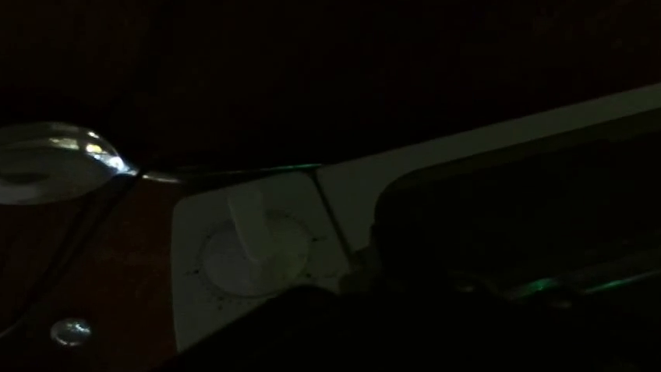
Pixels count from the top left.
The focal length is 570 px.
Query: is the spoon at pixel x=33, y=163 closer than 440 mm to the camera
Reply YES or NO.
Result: YES
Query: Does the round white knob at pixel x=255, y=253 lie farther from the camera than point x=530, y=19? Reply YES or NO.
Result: NO
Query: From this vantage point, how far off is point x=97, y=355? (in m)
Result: 0.314 m from the camera.
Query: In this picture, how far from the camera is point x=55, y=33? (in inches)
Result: Somewhere near 7.9 in.
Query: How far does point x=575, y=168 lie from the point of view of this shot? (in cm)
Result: I'd say 25.1 cm.
